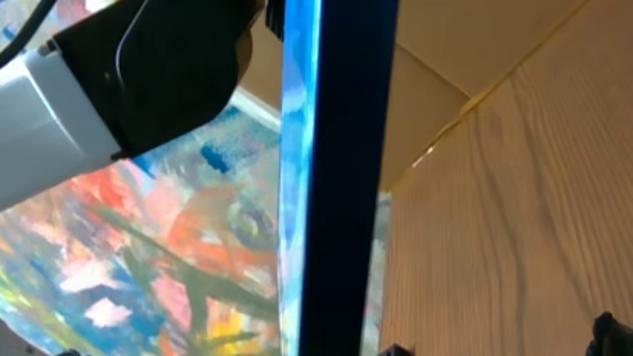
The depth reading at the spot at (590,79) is 521mm.
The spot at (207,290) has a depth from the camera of 1143mm.
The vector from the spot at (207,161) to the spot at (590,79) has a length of 639mm.
